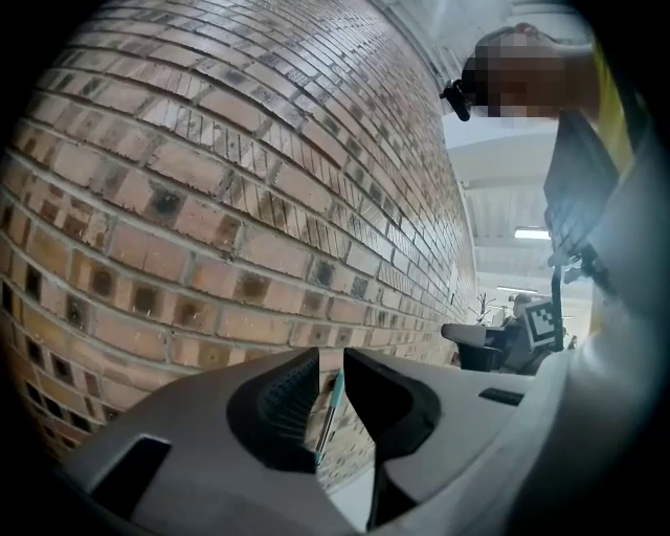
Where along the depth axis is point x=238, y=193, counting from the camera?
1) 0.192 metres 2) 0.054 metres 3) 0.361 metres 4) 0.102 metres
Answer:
1) 0.192 metres
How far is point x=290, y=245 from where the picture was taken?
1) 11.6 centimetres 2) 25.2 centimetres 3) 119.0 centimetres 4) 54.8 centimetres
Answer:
2) 25.2 centimetres
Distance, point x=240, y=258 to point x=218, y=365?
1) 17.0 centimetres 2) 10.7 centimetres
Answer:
1) 17.0 centimetres
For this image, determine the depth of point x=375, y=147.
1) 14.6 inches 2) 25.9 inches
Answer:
1) 14.6 inches
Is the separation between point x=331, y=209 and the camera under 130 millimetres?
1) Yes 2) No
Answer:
2) No
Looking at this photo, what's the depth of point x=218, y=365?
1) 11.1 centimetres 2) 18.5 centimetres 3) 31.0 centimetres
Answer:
2) 18.5 centimetres
